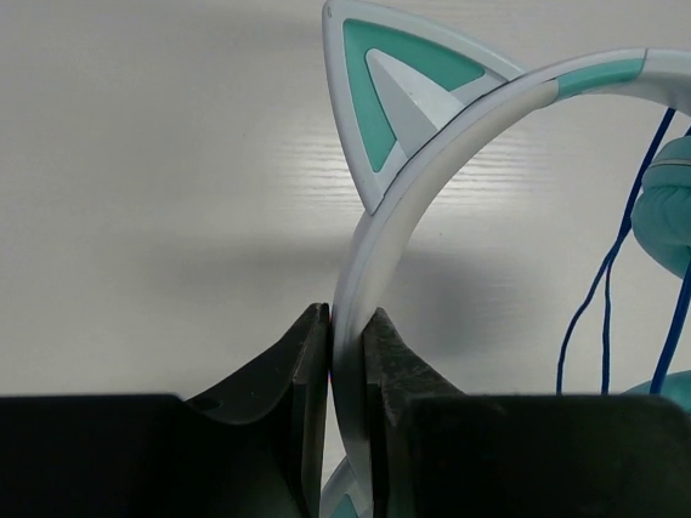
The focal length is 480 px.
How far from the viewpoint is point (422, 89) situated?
0.394 ft

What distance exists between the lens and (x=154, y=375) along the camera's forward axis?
25.6 cm

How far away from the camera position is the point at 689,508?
2.8 cm

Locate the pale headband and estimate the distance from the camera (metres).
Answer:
(460, 123), 0.119 metres

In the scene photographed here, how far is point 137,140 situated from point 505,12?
23.8 centimetres

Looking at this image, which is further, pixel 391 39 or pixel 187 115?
pixel 187 115

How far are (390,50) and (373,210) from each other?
4.1 cm

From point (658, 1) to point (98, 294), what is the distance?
40.5 centimetres

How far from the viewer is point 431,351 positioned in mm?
283

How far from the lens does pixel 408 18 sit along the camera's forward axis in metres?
0.119

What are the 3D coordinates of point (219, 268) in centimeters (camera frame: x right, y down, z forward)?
(-6.9, 0.5, 26.3)

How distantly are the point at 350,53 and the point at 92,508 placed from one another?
0.114 m

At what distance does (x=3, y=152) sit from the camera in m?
0.247

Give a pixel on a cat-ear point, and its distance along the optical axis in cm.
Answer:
(380, 97), 12.0 cm

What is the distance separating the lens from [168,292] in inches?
10.17

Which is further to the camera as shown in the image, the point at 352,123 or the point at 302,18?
the point at 302,18

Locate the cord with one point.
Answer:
(689, 280)

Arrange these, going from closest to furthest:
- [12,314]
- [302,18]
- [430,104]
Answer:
[430,104] → [12,314] → [302,18]

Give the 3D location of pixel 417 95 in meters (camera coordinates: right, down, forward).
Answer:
(0.018, -0.041, 0.120)

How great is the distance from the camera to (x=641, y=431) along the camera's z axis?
1.22 inches
